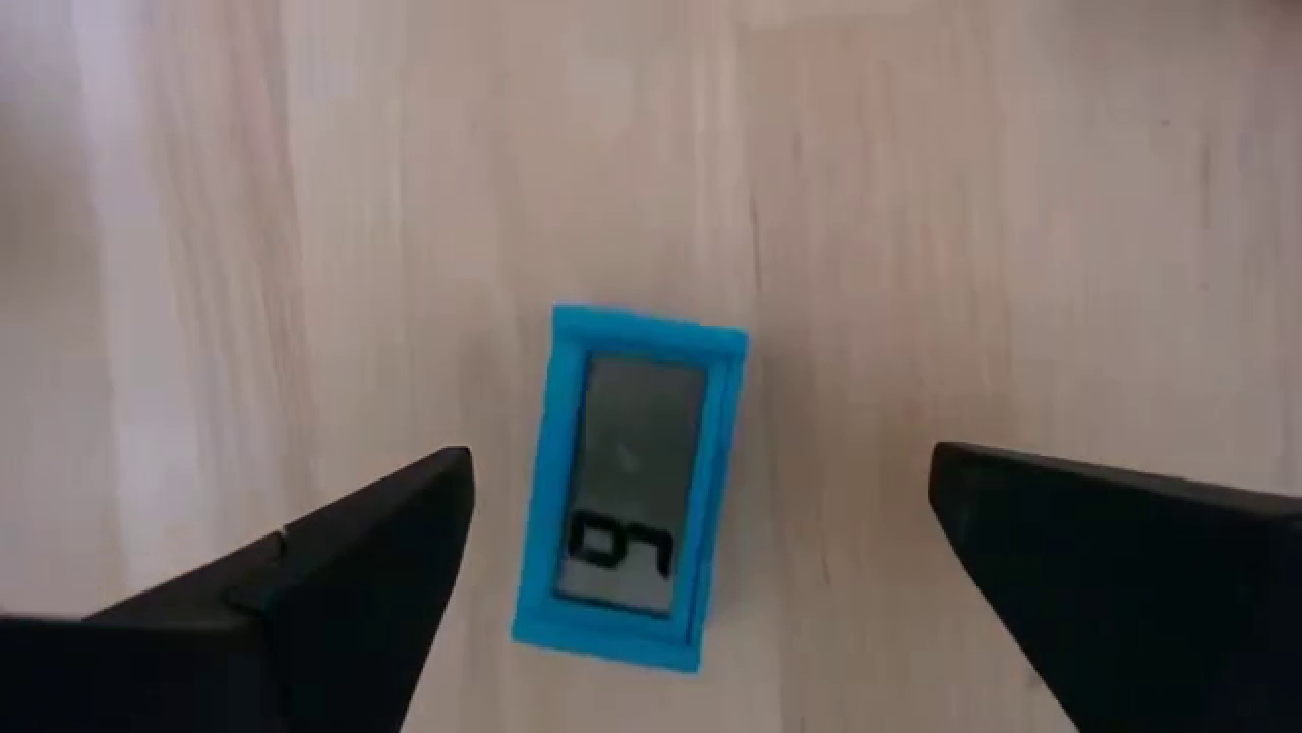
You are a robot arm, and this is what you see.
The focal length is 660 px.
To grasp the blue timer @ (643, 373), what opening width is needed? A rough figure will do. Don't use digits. Thirty-five millimetres
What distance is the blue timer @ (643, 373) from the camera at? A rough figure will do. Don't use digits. One hundred twenty-three millimetres
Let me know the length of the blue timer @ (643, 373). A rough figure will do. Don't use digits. Sixty-four millimetres
